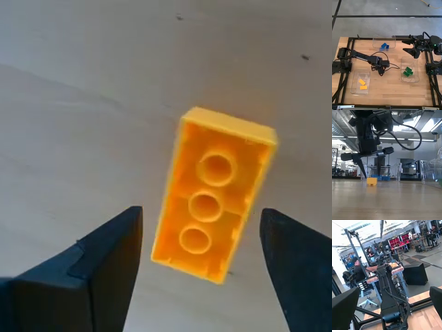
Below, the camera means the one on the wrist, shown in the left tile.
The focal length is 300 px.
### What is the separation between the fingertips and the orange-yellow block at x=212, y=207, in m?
0.012

